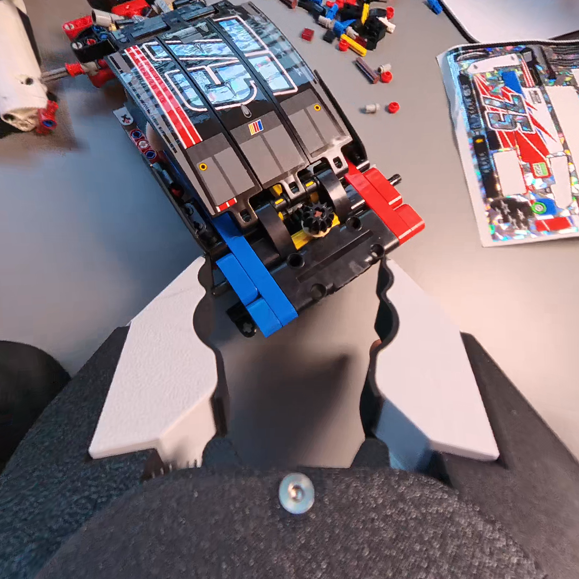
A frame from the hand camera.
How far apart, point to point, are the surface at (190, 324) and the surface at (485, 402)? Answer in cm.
around 8.0 cm
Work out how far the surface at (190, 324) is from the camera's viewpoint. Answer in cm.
around 9.1 cm
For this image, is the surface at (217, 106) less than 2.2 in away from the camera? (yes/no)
no
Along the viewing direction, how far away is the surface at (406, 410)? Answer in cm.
around 6.6 cm
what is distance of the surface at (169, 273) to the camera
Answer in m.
around 0.172 m
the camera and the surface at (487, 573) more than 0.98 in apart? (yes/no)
yes
